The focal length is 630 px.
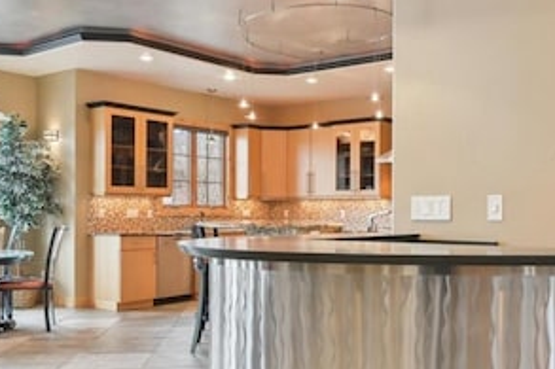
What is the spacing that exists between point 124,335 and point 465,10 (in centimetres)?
446

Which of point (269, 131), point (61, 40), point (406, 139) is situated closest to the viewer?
point (406, 139)

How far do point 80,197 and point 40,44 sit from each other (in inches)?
69.6

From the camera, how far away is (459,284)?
1569mm

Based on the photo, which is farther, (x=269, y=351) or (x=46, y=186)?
(x=46, y=186)

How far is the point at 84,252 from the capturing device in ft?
25.5

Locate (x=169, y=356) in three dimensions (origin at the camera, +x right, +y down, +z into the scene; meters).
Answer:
(-0.83, 1.37, 5.16)

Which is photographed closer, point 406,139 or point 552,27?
point 552,27

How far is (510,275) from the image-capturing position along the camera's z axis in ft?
5.08

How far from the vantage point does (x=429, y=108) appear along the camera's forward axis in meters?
3.00

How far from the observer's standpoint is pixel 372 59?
6872 mm

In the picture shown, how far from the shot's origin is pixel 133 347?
18.2 feet

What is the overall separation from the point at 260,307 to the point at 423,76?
170 centimetres

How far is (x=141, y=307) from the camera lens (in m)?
7.66

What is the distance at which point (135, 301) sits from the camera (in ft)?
25.0

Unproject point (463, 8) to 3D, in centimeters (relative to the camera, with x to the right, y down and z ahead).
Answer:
(88, -83, 289)

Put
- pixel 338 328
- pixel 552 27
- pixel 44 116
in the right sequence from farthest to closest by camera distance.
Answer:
pixel 44 116 > pixel 552 27 > pixel 338 328

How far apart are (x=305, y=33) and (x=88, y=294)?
4077 millimetres

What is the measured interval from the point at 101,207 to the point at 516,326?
7004mm

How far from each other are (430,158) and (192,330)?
393 centimetres

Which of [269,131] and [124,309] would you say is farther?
[269,131]

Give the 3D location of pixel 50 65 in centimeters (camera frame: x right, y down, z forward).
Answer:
(-249, -133, 756)

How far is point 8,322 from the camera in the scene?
6459mm
